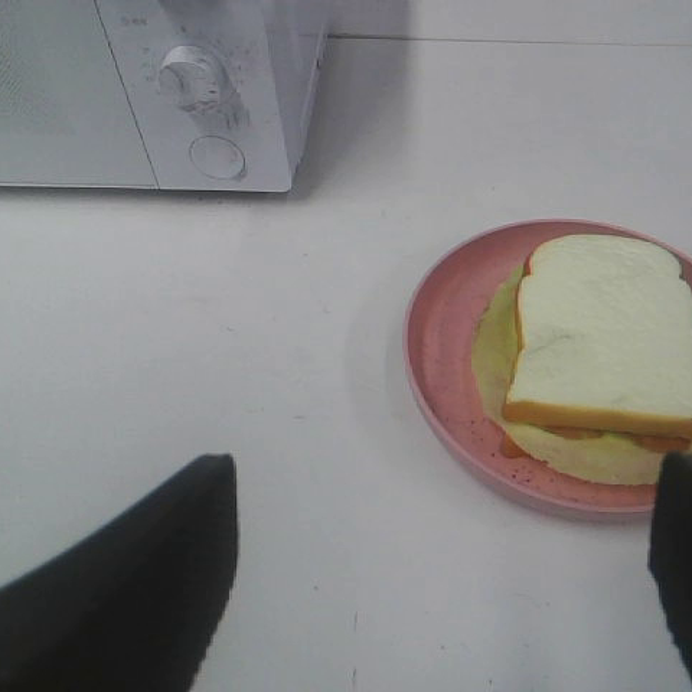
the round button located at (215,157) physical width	0.04 metres
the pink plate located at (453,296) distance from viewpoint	0.46 metres
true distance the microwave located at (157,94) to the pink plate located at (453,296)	0.22 metres
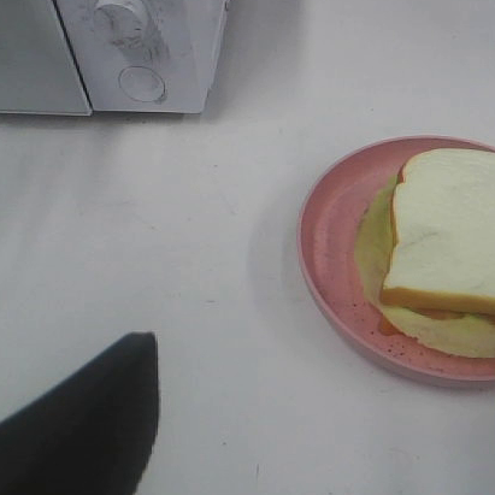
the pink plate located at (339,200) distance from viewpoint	0.46 metres
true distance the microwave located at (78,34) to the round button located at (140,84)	0.06 metres
